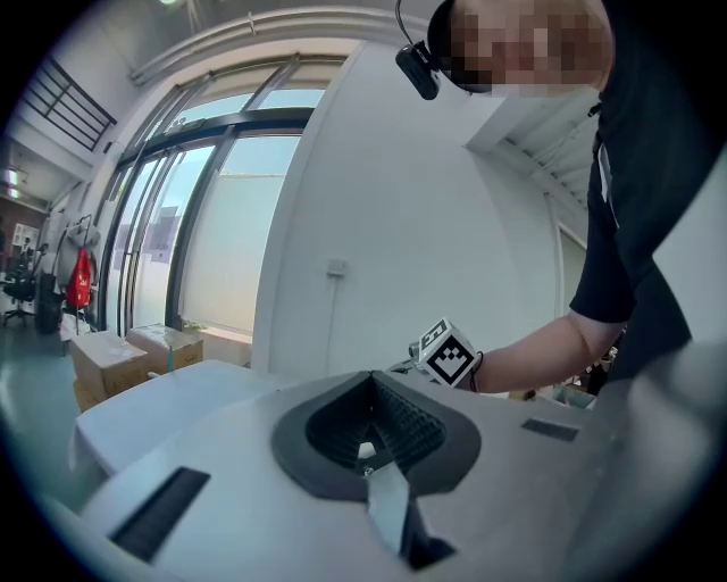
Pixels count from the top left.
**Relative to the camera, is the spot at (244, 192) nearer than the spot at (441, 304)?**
no

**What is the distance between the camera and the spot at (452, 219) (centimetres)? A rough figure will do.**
97

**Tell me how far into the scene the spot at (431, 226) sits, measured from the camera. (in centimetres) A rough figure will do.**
95

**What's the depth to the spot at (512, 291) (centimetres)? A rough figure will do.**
102

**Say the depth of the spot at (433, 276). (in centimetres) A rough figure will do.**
93

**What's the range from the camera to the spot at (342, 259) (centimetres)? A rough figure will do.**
86

